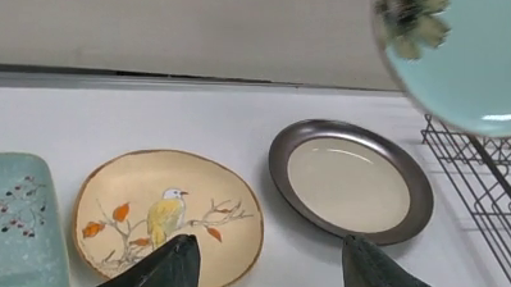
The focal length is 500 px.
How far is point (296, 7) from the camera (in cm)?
73.8
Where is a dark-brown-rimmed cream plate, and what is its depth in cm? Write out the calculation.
Position in the image: (351, 181)
Endpoints: (273, 143), (428, 221)
Size in pixels = √((428 − 273)² + (221 − 143)²) = 174 px
Real size ≈ 21.9 cm
Depth = focal length × real size / size in pixels = 500 × 21.9 / 174 = 62.9 cm
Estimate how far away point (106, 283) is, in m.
0.104
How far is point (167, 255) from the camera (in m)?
0.121
